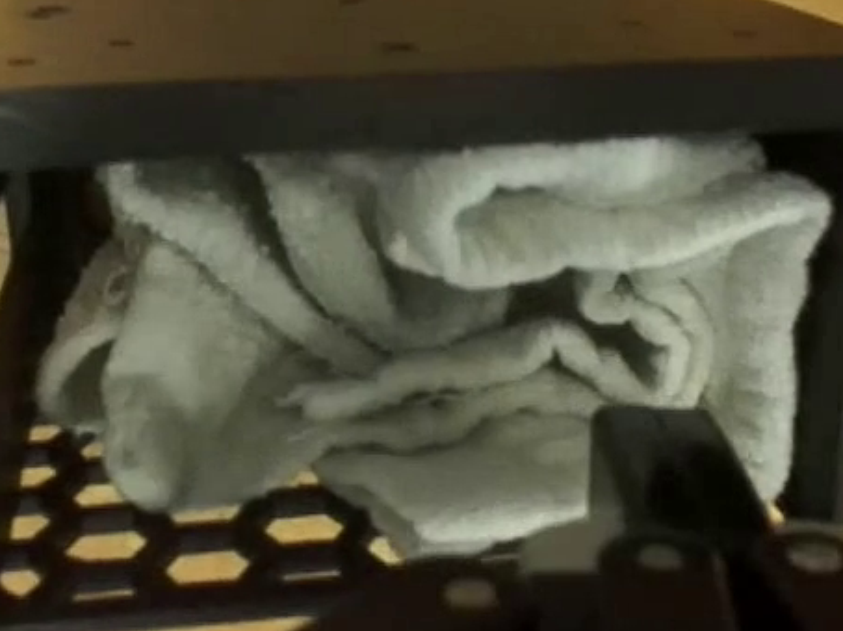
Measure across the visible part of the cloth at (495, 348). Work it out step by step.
Real size ≈ 12.4 cm
Edges: (39, 370), (793, 334)
Apparent size = sqrt((793 - 39)^2 + (370 - 334)^2) = 755 px
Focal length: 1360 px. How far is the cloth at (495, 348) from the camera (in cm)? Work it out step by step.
Depth = focal length * real size / apparent size = 1360 * 12.4 / 755 = 22.3 cm
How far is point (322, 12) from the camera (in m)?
0.221
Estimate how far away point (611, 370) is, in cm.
19.9
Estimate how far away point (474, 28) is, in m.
0.202
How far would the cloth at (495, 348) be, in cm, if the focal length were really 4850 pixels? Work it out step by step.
Depth = focal length * real size / apparent size = 4850 * 12.4 / 755 = 79.7 cm
